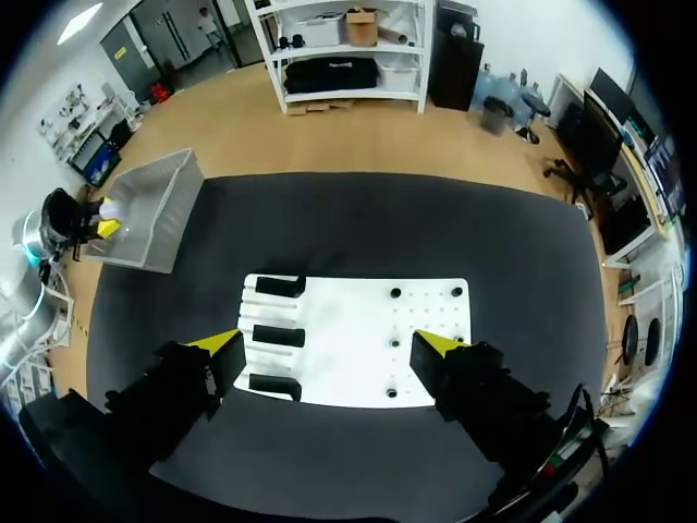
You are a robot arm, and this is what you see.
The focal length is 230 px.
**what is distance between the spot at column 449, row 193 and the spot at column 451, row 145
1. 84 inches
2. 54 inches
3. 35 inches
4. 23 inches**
2

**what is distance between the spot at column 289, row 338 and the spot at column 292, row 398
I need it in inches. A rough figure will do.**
3 inches.

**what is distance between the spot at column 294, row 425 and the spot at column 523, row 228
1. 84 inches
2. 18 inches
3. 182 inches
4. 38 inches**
2

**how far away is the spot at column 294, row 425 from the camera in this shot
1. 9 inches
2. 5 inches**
1

